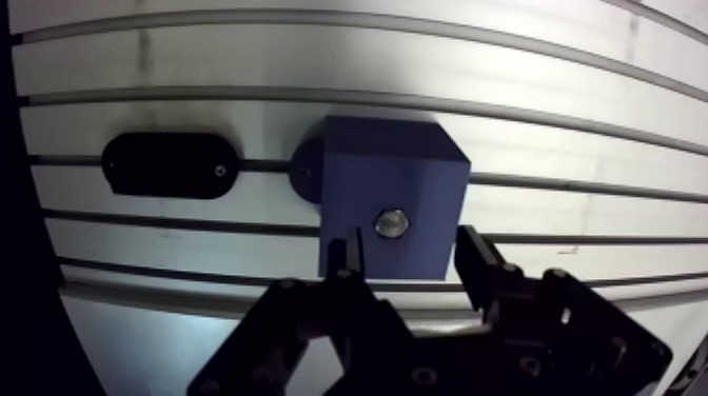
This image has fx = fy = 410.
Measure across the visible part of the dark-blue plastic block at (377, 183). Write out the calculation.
Physical size: about 9.7 cm
Edges: (372, 278), (382, 119)
Apparent size = sqrt((382 - 372)^2 + (278 - 119)^2) = 159 px
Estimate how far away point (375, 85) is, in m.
0.246
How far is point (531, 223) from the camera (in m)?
0.295
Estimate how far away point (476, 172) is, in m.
0.275
